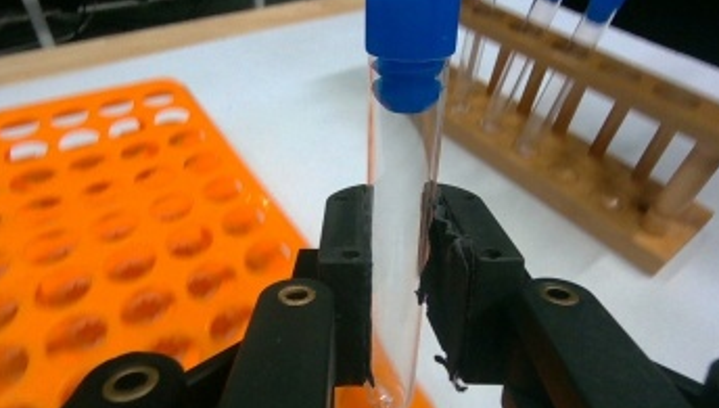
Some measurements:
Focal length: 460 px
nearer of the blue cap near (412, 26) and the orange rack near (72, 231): The blue cap.
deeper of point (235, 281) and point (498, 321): Point (235, 281).
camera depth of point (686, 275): 25.4 centimetres.
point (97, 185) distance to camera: 19.7 centimetres.
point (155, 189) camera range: 19.8 centimetres.
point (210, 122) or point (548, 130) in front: Point (210, 122).
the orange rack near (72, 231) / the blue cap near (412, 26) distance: 17.0 centimetres.
